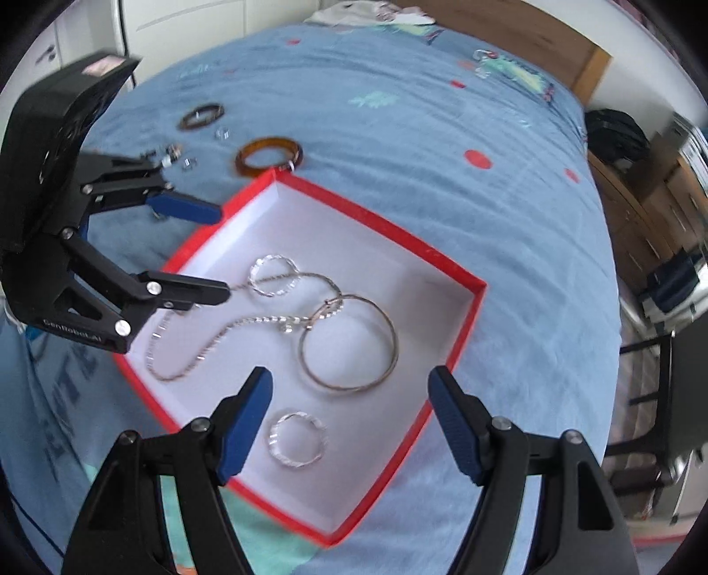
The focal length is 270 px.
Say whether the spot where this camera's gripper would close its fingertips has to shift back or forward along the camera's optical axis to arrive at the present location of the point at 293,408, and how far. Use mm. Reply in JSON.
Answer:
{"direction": "forward", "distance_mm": 42}

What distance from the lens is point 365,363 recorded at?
0.613ft

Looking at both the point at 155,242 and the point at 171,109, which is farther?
the point at 171,109

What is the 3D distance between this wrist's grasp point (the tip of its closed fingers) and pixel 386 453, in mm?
76

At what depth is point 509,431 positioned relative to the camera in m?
0.07

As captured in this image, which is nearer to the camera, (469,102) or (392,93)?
(392,93)

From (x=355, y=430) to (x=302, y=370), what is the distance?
5.5 centimetres

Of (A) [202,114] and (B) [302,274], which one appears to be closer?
(B) [302,274]

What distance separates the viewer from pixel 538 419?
0.17 m

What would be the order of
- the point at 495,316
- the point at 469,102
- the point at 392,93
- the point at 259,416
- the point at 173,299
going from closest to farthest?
the point at 259,416, the point at 173,299, the point at 495,316, the point at 392,93, the point at 469,102

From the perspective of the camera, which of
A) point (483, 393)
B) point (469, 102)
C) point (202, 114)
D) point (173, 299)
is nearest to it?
point (173, 299)

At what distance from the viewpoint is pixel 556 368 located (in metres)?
0.19

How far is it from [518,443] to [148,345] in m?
0.24

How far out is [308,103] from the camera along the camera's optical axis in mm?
336

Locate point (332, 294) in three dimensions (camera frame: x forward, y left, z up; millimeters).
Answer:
(208, 13, 2)

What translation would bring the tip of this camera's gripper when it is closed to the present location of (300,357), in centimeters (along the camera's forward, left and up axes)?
(5.7, 3.6, -0.6)

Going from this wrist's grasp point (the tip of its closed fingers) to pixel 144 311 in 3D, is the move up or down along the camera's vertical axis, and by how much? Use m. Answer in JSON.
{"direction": "up", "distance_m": 0.030}

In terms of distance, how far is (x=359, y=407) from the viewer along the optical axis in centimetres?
17.4

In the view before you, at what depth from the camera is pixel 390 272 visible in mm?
218

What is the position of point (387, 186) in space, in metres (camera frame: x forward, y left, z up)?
(0.264, -0.039, 0.115)

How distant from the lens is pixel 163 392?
163 millimetres

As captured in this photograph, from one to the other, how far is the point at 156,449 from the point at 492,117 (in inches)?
25.85

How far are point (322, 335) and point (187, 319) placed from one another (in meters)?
0.11

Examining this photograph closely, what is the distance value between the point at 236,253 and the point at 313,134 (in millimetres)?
192

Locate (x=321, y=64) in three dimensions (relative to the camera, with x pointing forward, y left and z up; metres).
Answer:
(0.436, 0.063, 0.519)

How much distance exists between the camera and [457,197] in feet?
0.88

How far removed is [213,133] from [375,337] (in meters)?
0.34
